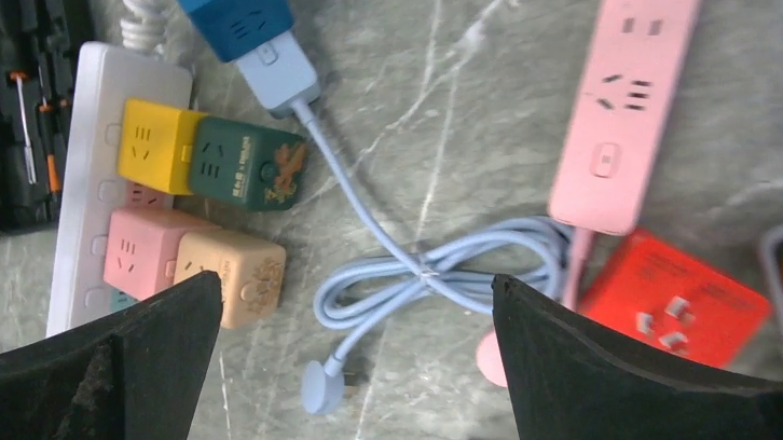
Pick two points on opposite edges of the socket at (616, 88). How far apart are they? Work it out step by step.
Real size ≈ 4.5 cm
Opposite edges: (582, 79), (670, 104)
Apparent size = √((670 - 582)² + (104 - 79)²) = 91 px
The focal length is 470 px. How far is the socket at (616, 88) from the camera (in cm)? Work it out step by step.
Distance from the camera = focal length · real size / apparent size = 470 · 4.5 / 91 = 23.2 cm
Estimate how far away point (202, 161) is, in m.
0.319
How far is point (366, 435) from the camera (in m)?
0.348
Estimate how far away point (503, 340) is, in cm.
13.5
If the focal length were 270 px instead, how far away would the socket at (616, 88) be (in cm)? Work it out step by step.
Distance from the camera = focal length · real size / apparent size = 270 · 4.5 / 91 = 13.4 cm
